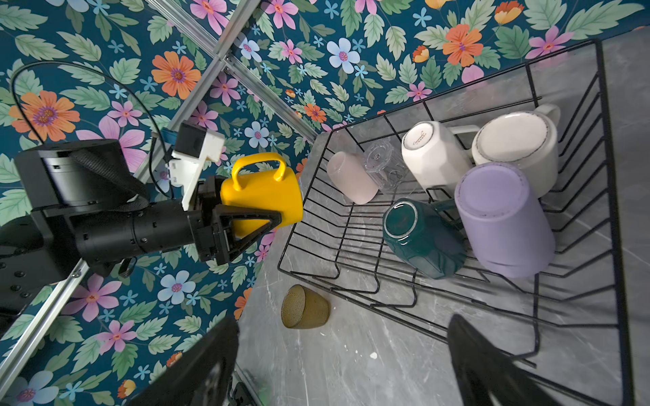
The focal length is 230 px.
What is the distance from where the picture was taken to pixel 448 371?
300 mm

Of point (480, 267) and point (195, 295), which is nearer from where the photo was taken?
point (480, 267)

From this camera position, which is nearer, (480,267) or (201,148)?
(201,148)

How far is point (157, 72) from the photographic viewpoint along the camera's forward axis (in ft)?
1.997

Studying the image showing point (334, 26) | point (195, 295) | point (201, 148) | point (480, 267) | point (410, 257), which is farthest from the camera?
point (195, 295)

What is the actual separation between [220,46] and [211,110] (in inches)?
6.73

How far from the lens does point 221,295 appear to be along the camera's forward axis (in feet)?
2.413

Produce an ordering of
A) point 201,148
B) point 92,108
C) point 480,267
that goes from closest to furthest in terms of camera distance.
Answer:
1. point 201,148
2. point 480,267
3. point 92,108

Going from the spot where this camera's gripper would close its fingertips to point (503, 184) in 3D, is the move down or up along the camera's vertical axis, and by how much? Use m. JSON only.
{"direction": "up", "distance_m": 0.061}

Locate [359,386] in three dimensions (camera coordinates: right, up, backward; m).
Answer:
(0.038, -0.286, -0.368)

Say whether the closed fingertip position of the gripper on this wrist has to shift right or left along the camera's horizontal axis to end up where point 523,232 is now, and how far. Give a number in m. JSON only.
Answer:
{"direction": "right", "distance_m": 0.173}

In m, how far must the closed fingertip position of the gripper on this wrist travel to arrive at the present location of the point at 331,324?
0.411

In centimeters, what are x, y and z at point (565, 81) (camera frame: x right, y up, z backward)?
(36.3, 17.2, -35.8)

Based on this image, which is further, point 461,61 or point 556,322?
point 461,61

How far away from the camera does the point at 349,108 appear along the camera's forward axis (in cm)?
70.7

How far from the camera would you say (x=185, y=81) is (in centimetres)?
64.9

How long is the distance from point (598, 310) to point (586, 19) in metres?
0.389

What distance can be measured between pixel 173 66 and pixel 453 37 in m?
0.703

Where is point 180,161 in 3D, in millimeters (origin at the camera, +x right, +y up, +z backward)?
(-172, 38, -252)

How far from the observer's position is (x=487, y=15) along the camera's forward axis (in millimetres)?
380

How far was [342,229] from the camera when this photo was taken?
1.836 ft

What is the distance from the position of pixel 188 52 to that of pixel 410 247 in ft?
2.533

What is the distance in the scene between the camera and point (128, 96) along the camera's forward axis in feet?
1.898

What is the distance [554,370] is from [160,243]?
0.449 metres

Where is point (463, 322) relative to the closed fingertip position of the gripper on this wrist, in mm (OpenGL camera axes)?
(46, 8, 12)

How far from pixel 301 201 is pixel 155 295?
598mm

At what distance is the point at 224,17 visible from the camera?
0.588m
